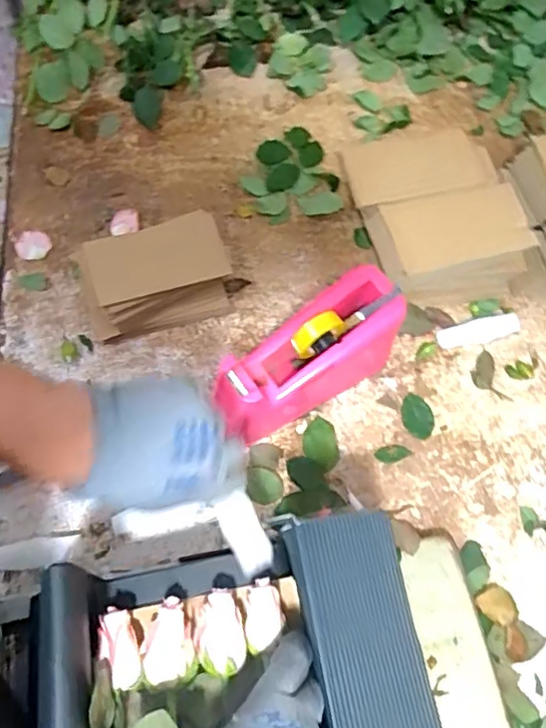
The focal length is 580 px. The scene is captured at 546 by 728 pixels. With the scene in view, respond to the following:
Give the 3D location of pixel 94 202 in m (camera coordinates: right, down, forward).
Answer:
(-0.212, -0.190, 0.692)

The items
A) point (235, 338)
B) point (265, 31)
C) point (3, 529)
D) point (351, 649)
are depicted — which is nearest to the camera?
point (351, 649)

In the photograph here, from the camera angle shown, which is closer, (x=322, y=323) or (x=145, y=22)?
(x=322, y=323)

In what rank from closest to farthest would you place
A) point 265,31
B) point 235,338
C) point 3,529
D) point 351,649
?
point 351,649
point 3,529
point 235,338
point 265,31

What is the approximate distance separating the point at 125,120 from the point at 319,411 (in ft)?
1.473

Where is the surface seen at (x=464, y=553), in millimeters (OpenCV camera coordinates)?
(183, 181, 558)

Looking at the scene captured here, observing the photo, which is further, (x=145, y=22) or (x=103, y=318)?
(x=145, y=22)

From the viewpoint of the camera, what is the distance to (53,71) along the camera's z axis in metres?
0.730

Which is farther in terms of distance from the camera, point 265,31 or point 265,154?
point 265,31

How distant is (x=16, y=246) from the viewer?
661 mm

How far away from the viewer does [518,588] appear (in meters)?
0.550

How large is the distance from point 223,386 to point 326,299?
129 mm

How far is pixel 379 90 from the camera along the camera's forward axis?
2.580ft

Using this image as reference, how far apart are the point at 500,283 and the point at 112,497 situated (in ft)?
1.589

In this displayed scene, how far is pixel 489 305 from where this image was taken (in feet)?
2.183

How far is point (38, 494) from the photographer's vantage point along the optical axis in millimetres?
552

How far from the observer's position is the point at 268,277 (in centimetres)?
66.1

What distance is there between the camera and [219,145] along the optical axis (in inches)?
28.62

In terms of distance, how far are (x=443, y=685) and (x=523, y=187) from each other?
0.515 metres

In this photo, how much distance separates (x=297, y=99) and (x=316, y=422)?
43.9 centimetres

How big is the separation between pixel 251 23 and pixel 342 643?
763mm

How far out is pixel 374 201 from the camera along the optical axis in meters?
0.613

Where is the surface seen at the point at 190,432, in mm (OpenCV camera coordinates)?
(-53, 44, 375)
